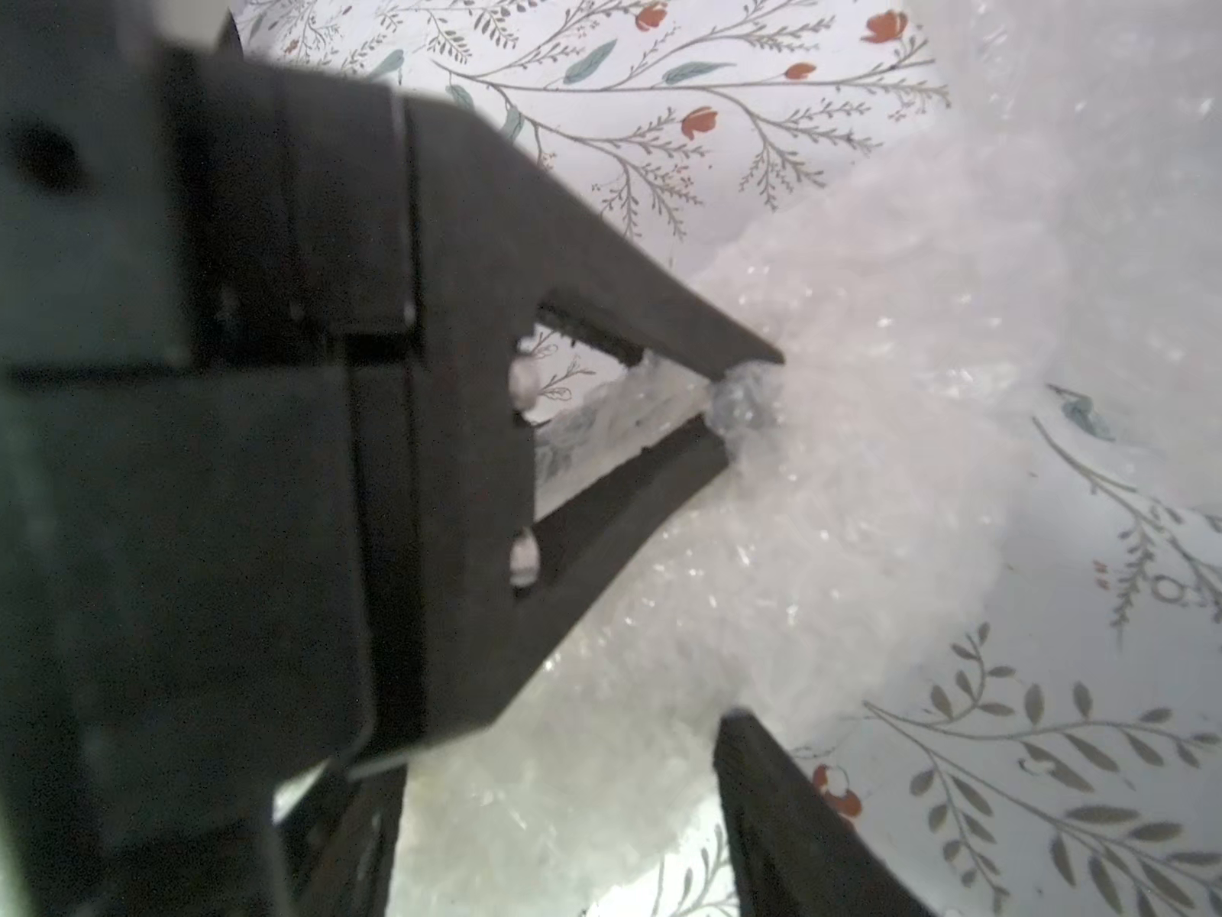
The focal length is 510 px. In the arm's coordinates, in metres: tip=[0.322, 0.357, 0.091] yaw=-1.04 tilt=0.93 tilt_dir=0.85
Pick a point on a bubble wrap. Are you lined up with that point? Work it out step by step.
Bubble wrap: pixel (1155, 87)
Going straight down, the gripper lands at: (653, 720)
Gap right in the picture ~ 0.130 m
Gap up in the picture ~ 0.120 m
Picture right, in the arm's axes = (cos(yaw), sin(yaw)) = (cos(-1.04), sin(-1.04)) = (0.506, -0.862)
Picture up, in the arm's axes = (-sin(yaw), cos(yaw)) = (0.862, 0.506)
Move = gap right * picture right + gap up * picture up = 0.130 * (0.506, -0.862) + 0.120 * (0.862, 0.506) = (0.169, -0.051) m
Target = tip + move = (0.322, 0.357) + (0.169, -0.051) = (0.491, 0.306) m
Distance to move = sqrt(0.169**2 + (-0.051)**2) = 0.177 m
Lined up (within 0.02 m)? 0.177 >= 0.02, so no
